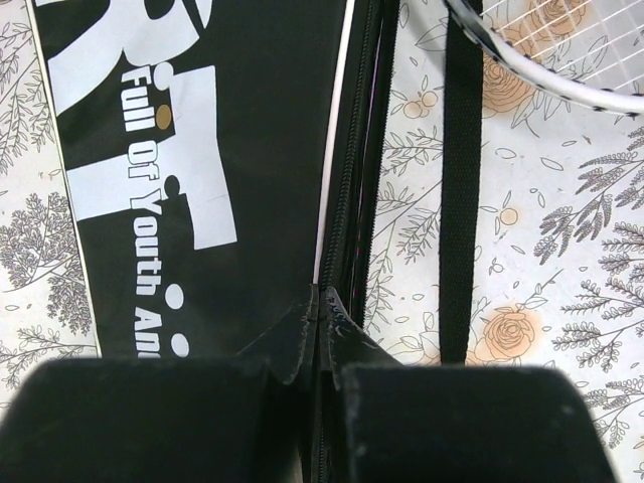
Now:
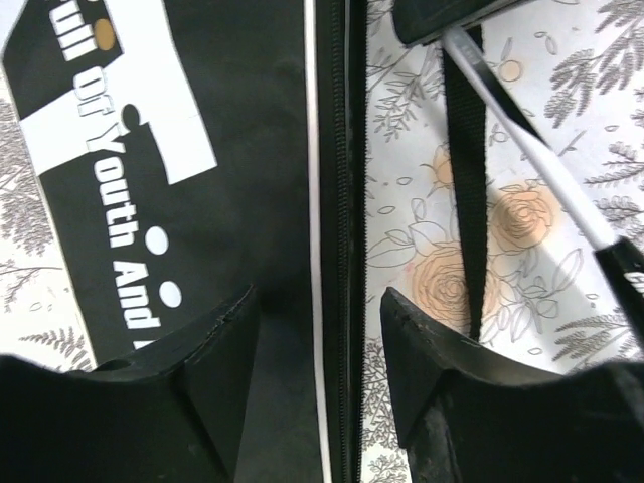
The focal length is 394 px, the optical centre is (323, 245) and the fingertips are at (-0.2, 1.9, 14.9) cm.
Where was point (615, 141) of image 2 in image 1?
[586, 279]
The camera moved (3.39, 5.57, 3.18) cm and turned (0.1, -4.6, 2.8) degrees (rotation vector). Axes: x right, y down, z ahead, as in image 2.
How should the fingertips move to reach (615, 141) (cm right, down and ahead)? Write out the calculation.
Same point in image 1: (586, 279)
Lens distortion: small
Without the rotation = (586, 279) rotated by (-0.1, 4.6, -2.8) degrees = (636, 267)
Disparity in y = 267 - 141 = 126 px
Pixels from centre = 267 - 245 = 22 px
Depth = (focal length × move down - pixels from centre × move ahead) / disparity = (394 × 5.57 - 22 × 3.18) / 126 = (2194.58 - 69.96) / 126 = 2124.62 / 126 = 16.9 cm
Right of the camera ≈ 12.7 cm
Down from the camera ≈ -4.5 cm
From the fingertips = (right, down, depth) - fingertips = (12.7, -4.5, 16.9) - (-0.2, 1.9, 14.9) = (12.9, -6.4, 2.0) cm
Between the fingers? no
